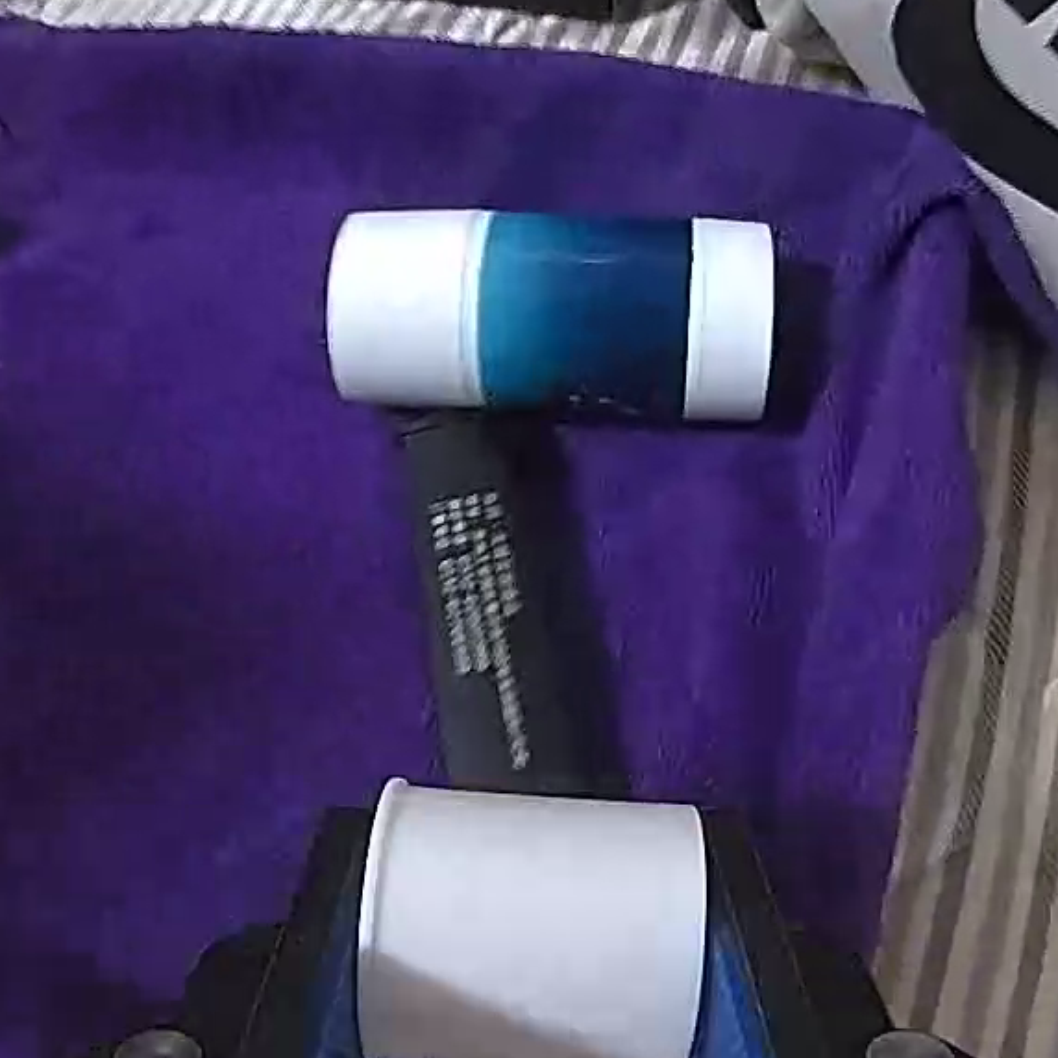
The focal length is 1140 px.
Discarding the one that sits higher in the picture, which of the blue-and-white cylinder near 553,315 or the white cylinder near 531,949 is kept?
The white cylinder
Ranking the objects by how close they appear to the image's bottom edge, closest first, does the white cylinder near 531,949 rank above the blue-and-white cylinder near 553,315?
Yes
